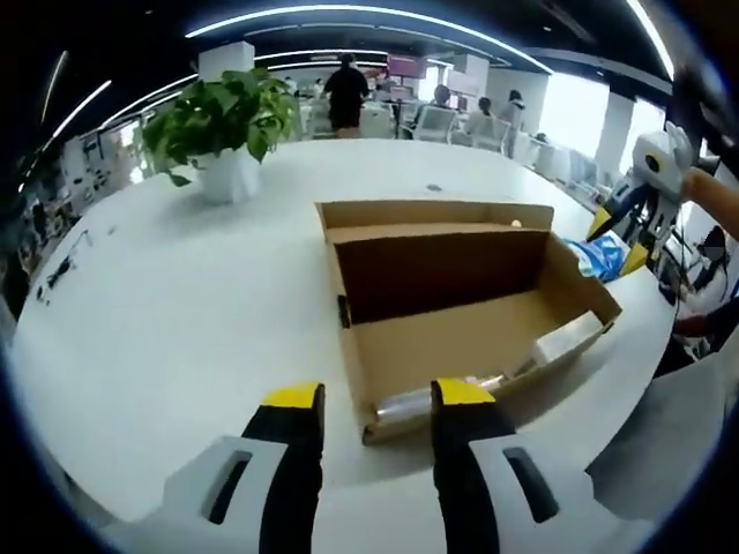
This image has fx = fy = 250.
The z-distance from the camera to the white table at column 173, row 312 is 234 mm.
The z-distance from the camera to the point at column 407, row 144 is 911 mm.
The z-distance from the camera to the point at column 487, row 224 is 405 mm.
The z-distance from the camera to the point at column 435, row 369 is 217 mm.
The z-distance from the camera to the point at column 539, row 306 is 287 mm.
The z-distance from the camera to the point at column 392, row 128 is 2702 mm.
